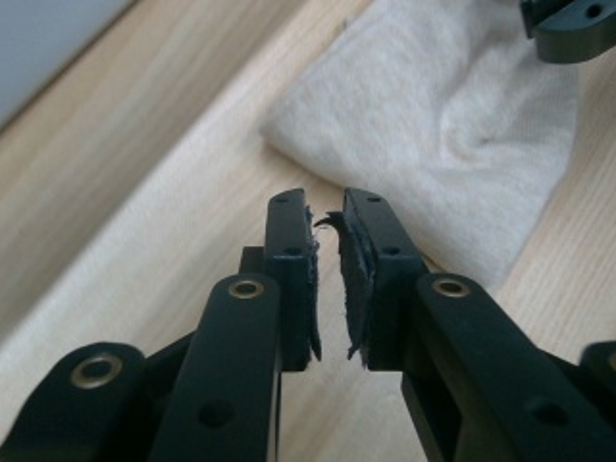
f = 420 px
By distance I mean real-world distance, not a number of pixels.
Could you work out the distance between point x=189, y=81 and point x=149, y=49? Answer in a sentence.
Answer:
Point x=189, y=81 and point x=149, y=49 sit about 0.7 inches from each other.
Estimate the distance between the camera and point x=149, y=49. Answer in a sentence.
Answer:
Seen from the camera, point x=149, y=49 lies at a depth of 5.6 inches.
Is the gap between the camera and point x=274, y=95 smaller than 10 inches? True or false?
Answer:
true
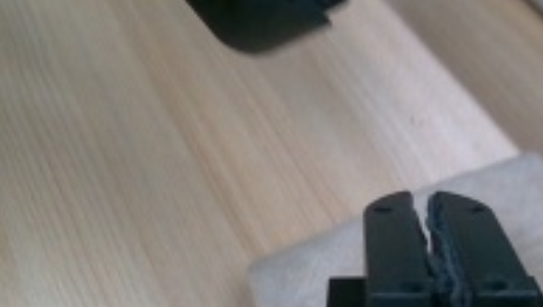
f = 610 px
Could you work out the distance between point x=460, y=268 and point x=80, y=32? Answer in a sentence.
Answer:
Point x=460, y=268 and point x=80, y=32 sit about 8.3 inches from each other.
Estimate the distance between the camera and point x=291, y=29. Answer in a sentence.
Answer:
Seen from the camera, point x=291, y=29 lies at a depth of 5.1 inches.
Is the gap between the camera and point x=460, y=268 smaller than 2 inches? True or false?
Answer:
false
